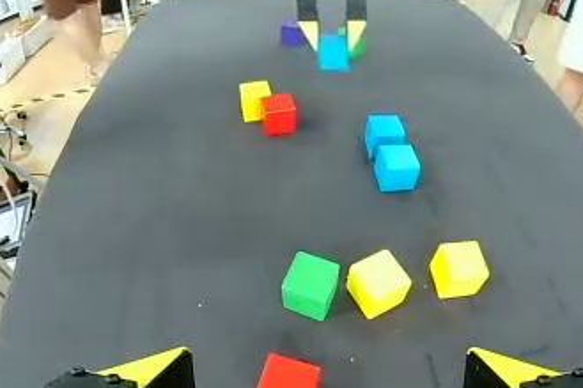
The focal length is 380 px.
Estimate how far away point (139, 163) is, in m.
0.326
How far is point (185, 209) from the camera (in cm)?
29.7
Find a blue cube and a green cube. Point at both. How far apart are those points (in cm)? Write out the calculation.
Blue cube: pixel (396, 160), depth ≈ 31.2 cm
Green cube: pixel (309, 284), depth ≈ 23.1 cm
Gap in the image plane ≈ 11.2 cm
Depth gap = 31.2 − 23.1 = 8.1 cm
Total distance = √(gap in the image plane² + depth gap²) = √(11.2² + 8.1²) = 13.8 cm
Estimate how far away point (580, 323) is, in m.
0.259
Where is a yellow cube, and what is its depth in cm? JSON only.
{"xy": [380, 284], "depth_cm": 23.6}
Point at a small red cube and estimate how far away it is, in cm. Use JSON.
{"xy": [289, 381], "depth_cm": 19.2}
